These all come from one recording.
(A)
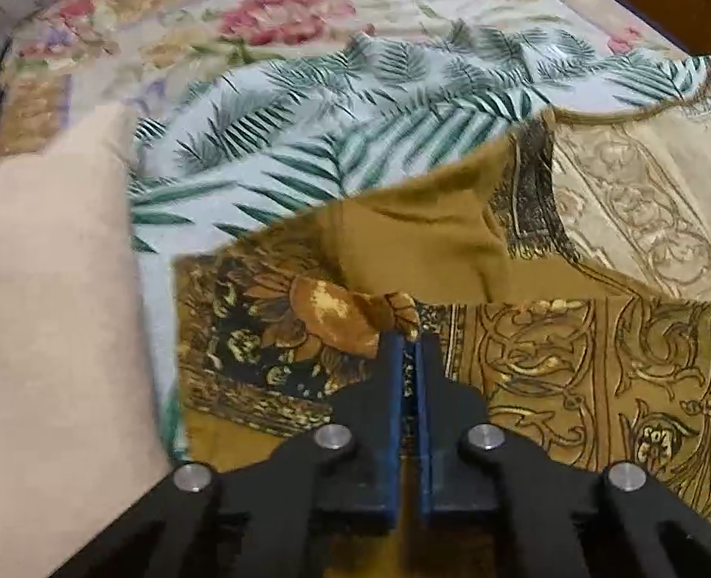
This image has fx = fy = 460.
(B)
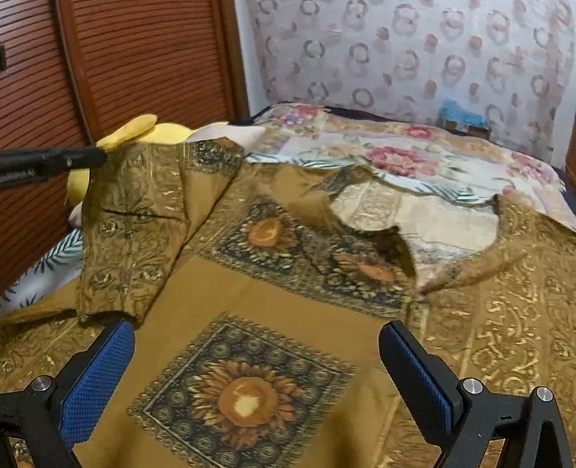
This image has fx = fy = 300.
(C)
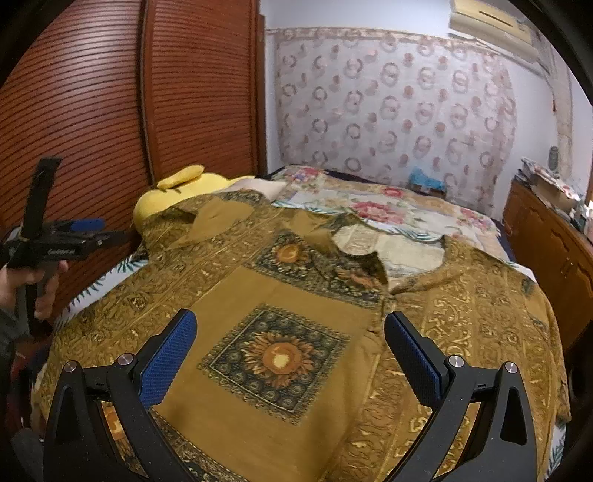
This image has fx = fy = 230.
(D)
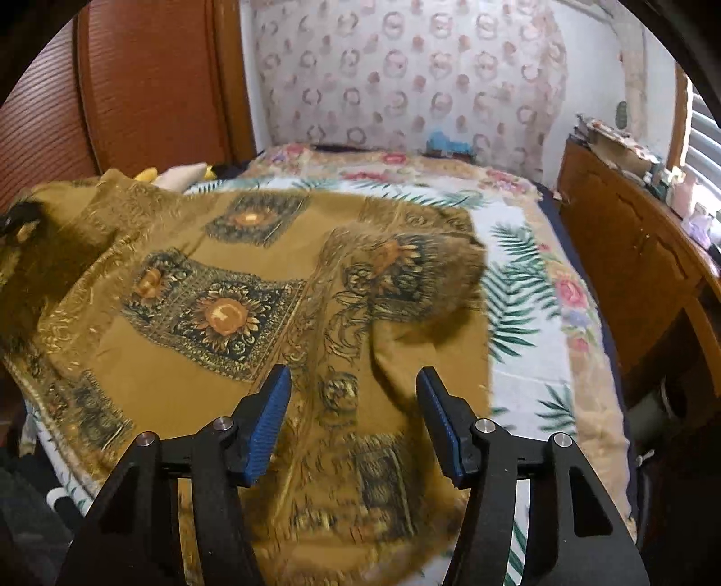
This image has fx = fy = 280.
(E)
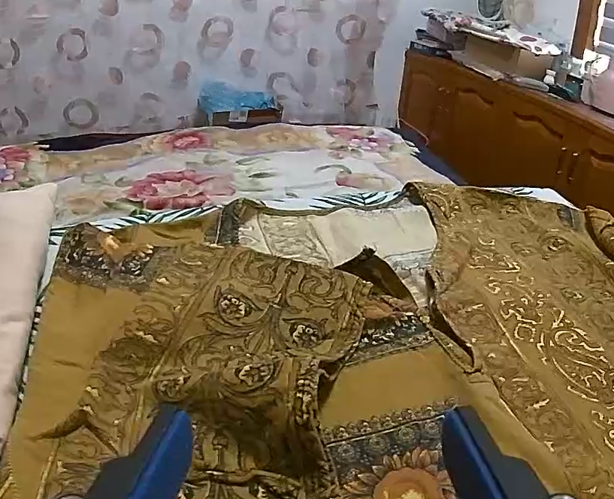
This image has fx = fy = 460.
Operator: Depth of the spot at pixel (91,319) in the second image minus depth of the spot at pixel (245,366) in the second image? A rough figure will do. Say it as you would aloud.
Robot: One inch.
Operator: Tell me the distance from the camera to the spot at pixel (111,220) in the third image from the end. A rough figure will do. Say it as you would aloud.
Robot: Twenty-six inches.
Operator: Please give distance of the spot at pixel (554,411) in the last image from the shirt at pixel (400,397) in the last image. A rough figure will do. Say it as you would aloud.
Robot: Four inches.
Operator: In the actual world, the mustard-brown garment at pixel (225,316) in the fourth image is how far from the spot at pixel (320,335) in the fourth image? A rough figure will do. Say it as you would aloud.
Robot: Three inches.
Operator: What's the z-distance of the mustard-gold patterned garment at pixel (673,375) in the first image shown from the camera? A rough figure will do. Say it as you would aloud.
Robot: Four inches.
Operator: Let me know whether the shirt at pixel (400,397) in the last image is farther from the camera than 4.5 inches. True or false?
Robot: True.
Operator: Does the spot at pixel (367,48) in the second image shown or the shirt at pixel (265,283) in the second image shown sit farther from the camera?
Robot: The spot at pixel (367,48) in the second image shown.
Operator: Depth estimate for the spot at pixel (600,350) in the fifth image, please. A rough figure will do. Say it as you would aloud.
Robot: Ten inches.
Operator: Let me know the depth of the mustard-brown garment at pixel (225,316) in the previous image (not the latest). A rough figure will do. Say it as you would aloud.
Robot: Seven inches.
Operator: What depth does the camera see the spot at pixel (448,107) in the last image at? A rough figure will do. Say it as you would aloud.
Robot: Seventy-eight inches.
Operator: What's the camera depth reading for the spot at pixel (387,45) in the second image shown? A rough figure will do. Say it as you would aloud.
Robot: Sixty-one inches.
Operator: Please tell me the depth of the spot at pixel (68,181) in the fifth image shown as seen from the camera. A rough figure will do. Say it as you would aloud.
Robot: Forty-three inches.
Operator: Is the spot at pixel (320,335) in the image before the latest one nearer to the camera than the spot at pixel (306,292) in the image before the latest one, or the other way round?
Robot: The spot at pixel (320,335) in the image before the latest one.
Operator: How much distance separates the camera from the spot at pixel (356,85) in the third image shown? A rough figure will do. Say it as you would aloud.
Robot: Sixty-two inches.
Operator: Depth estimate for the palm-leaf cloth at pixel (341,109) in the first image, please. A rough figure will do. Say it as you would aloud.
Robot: Nineteen inches.
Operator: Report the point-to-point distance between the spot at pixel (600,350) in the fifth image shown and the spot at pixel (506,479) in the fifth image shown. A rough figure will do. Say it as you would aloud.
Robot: Ten inches.
